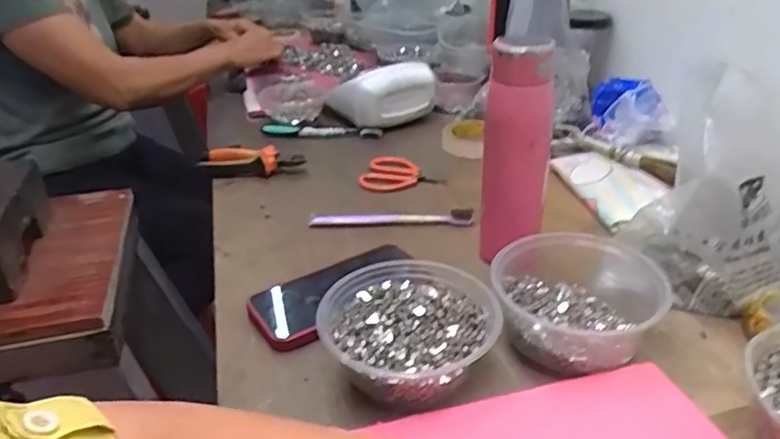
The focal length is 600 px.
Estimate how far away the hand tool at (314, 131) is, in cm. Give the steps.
Opposite edges: (260, 129), (382, 135)
Actual size parallel to the image plane ≈ 19.4 cm
Size in pixels = √((382 − 260)² + (135 − 129)²) = 122 px
Depth = focal length × actual size / size in pixels = 600 × 19.4 / 122 = 95.4 cm
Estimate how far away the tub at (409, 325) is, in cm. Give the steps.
Opposite edges: (315, 327), (502, 327)
Actual size parallel to the image plane ≈ 14.9 cm
Size in pixels = 502 − 315 = 187 px
Depth = focal length × actual size / size in pixels = 600 × 14.9 / 187 = 47.8 cm
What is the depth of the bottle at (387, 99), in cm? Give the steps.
Opposite edges: (325, 103), (436, 77)
Actual size parallel to the image plane ≈ 18.1 cm
Size in pixels = √((436 − 325)² + (103 − 77)²) = 114 px
Depth = focal length × actual size / size in pixels = 600 × 18.1 / 114 = 95.3 cm
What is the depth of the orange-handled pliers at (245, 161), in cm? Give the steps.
Opposite edges: (197, 163), (306, 160)
Actual size parallel to the image plane ≈ 15.0 cm
Size in pixels = √((306 − 197)² + (163 − 160)²) = 109 px
Depth = focal length × actual size / size in pixels = 600 × 15.0 / 109 = 82.6 cm
